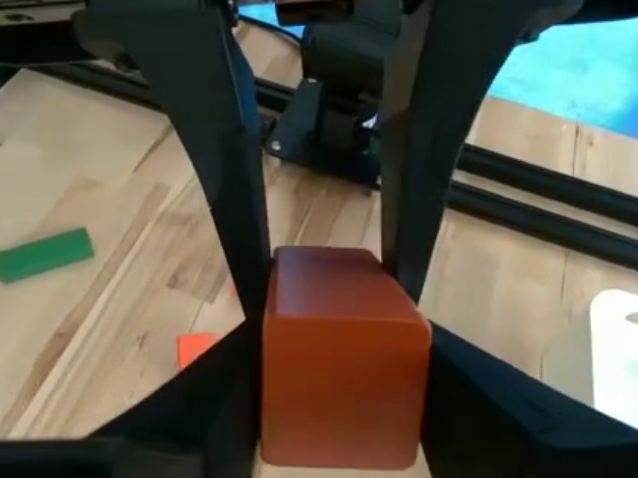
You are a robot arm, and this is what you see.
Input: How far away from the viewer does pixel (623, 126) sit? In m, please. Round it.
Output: Approximately 1.92 m
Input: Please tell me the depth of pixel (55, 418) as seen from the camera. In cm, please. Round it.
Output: Approximately 34 cm
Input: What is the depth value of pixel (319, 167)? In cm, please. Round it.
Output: Approximately 49 cm
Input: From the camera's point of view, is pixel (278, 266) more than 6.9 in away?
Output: No
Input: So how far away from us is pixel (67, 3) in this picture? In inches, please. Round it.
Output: Approximately 4 in
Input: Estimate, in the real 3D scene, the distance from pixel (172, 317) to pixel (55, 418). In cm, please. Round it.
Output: Approximately 11 cm
